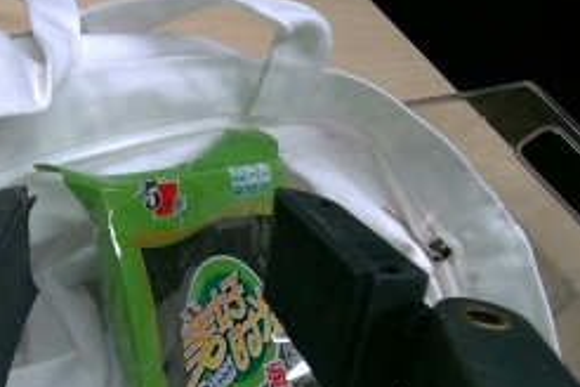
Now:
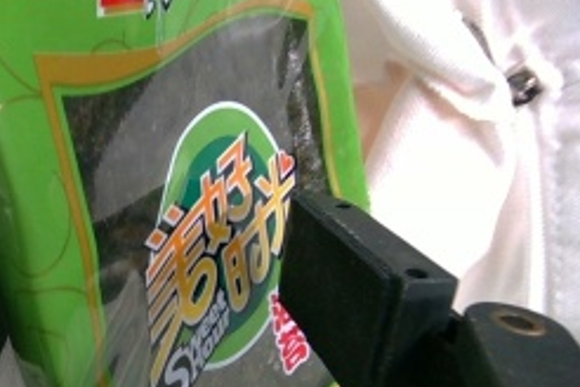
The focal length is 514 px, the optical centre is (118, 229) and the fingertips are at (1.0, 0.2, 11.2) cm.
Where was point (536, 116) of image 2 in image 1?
[454, 267]
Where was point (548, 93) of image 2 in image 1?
[455, 252]
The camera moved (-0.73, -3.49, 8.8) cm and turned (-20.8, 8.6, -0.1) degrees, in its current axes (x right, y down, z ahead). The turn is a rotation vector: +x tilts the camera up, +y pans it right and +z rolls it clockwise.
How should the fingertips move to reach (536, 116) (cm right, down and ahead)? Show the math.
Match in image 1: (454, 267)
Lens distortion: small
Corrected for the turn = (454, 267) rotated by (20.8, -8.6, 0.1) degrees = (363, 81)
Disparity in x = 363 - 536 = -173 px
Pixels from centre = 363 - 118 = 245 px
Depth = (focal length * move right - pixels from centre * move ahead) / disparity = (514 * (-0.73) - 245 * 8.8) / (-173) = (-375.22 - 2156) / (-173) = -2531.22 / (-173) = 14.6 cm
Right of the camera: about 12.0 cm
Down from the camera: about -3.3 cm
From the fingertips = (right, down, depth) - fingertips = (12.0, -3.3, 14.6) - (1.0, 0.2, 11.2) = (11.0, -3.5, 3.4) cm
Between the fingers? no
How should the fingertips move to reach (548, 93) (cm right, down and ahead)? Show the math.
Match in image 1: (455, 252)
Lens distortion: small
Corrected for the turn = (455, 252) rotated by (20.8, -8.6, 0.1) degrees = (367, 66)
Disparity in x = 367 - 548 = -181 px
Pixels from centre = 367 - 118 = 249 px
Depth = (focal length * move right - pixels from centre * move ahead) / disparity = (514 * (-0.73) - 249 * 8.8) / (-181) = (-375.22 - 2191.2) / (-181) = -2566.42 / (-181) = 14.2 cm
Right of the camera = (x - centre x) * depth / focal length = (548 - 118) * 14.2 / 514 = 11.9 cm
Down from the camera = (y - centre y) * depth / focal length = (93 - 229) * 14.2 / 514 = -3.8 cm
From the fingertips = (right, down, depth) - fingertips = (11.9, -3.8, 14.2) - (1.0, 0.2, 11.2) = (10.9, -4.0, 3.0) cm
Between the fingers? no
